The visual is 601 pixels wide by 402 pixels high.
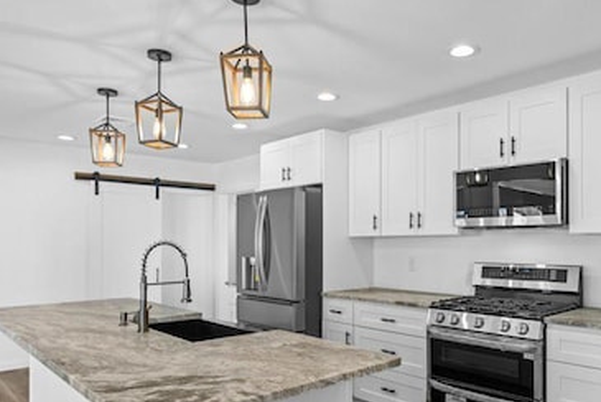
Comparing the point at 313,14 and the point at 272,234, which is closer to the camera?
the point at 313,14

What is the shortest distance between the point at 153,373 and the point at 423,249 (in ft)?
9.74

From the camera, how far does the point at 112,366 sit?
169 cm

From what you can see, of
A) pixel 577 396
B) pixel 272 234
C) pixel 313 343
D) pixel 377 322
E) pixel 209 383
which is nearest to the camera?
pixel 209 383

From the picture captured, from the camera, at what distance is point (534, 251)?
3.35 m

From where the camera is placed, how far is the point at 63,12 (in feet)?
8.53

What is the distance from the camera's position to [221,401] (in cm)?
126

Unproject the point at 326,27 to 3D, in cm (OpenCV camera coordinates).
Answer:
(15, -86, 263)

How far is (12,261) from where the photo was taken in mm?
5442

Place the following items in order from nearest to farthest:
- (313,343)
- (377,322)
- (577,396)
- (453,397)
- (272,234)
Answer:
(313,343) → (577,396) → (453,397) → (377,322) → (272,234)

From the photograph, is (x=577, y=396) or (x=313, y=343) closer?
(x=313, y=343)

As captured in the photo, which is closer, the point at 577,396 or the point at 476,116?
the point at 577,396

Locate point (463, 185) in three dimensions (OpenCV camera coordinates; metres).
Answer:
(1.17, -0.11, 3.48)

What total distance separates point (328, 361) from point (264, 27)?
175 centimetres

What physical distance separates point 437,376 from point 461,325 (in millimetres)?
408

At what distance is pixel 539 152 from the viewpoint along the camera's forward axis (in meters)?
3.09

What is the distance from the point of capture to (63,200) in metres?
5.78

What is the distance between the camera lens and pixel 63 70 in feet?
11.2

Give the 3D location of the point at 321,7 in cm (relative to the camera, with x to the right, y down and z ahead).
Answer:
(11, -88, 242)

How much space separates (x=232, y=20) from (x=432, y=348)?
2.27m

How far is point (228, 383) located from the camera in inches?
56.3

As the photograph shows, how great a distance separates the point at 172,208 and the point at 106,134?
3.44 metres

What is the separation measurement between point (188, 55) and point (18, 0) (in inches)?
33.3
